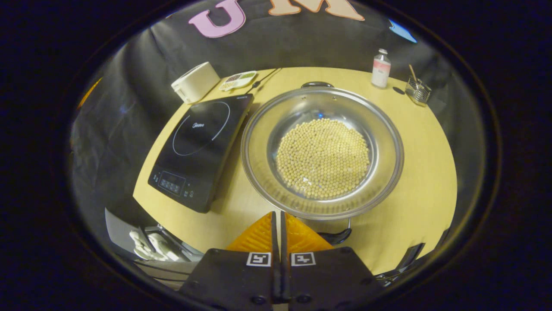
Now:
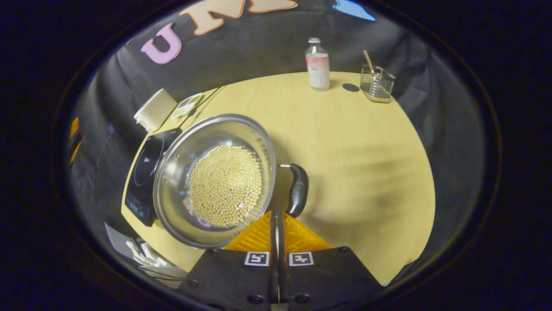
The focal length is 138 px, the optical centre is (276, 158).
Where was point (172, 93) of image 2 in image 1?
[217, 68]
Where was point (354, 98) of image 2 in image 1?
[402, 99]
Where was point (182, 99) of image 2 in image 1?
[228, 75]
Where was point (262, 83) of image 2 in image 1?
[325, 72]
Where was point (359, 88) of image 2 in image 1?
[404, 92]
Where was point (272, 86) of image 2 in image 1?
[337, 77]
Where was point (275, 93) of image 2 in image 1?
[344, 83]
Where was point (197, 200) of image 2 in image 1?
[299, 168]
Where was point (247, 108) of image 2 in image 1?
hidden
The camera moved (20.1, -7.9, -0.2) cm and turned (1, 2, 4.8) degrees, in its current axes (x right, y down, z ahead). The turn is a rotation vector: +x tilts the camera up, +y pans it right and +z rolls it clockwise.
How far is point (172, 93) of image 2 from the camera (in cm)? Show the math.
In image 1: (217, 68)
Lens distortion: too large to triangulate
Estimated depth ≈ 49.7 cm
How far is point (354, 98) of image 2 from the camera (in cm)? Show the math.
In image 1: (402, 99)
Lens distortion: too large to triangulate
Estimated depth ≈ 30.7 cm
